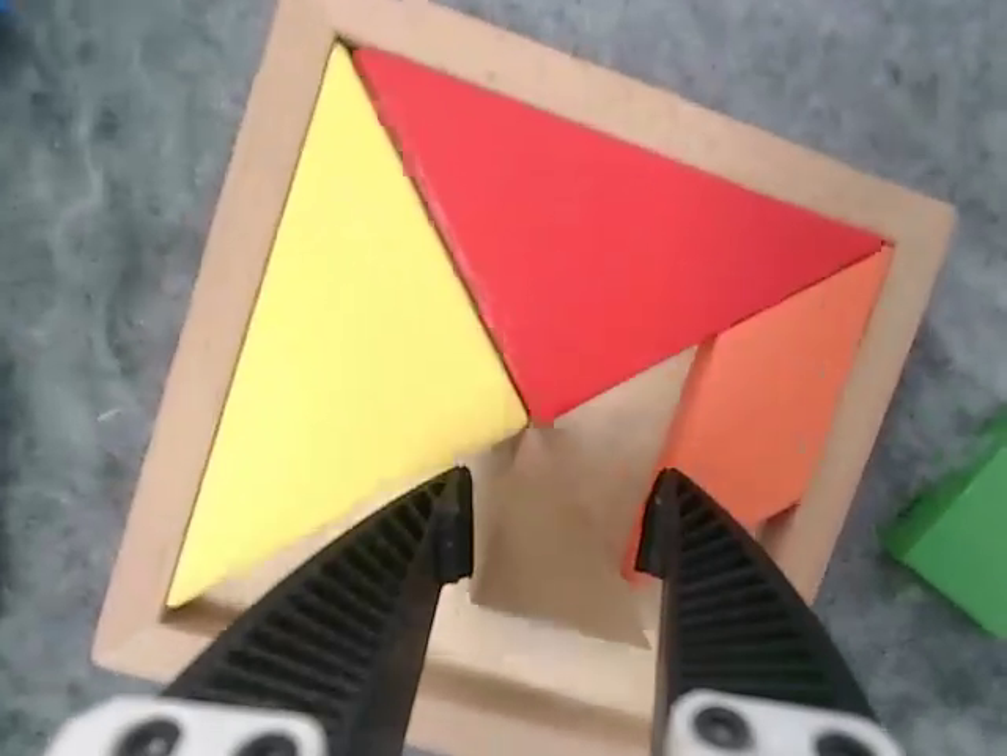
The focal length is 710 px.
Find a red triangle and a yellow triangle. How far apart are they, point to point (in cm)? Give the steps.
Red triangle: at (598, 237), depth ≈ 12.6 cm
Yellow triangle: at (348, 331), depth ≈ 12.3 cm
Offset in the image plane ≈ 4.7 cm
Depth offset = 12.6 - 12.3 = 0.3 cm
Distance = sqrt(offset in the image plane^2 + depth offset^2) = sqrt(4.7^2 + 0.3^2) = 4.7 cm
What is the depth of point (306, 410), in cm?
12.4
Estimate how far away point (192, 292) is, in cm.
12.8
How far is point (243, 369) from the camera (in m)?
0.122
